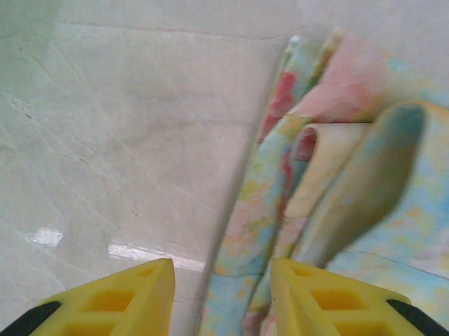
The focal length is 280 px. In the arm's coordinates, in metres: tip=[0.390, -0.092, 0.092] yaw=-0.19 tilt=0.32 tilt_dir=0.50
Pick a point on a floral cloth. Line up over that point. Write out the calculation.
Floral cloth: at (304, 162)
Spot straight below the gripper: (191, 199)
Error right in the picture ≈ 0.062 m
Error up in the picture ≈ 0.022 m
Picture right, in the arm's axes = (cos(yaw), sin(yaw)) = (cos(-0.19), sin(-0.19)) = (0.982, -0.189)
Picture up, in the arm's axes = (-sin(yaw), cos(yaw)) = (0.189, 0.982)
Move = error right · picture right + error up · picture up = 0.062 · (0.982, -0.189) + 0.022 · (0.189, 0.982) = (0.065, 0.010) m
New position = tip + move = (0.390, -0.092) + (0.065, 0.010) = (0.455, -0.082) m
Distance to move = √(0.065² + 0.010²) = 0.066 m
Lined up to begin with (within 0.02 m)? 0.066 ≥ 0.02, so no
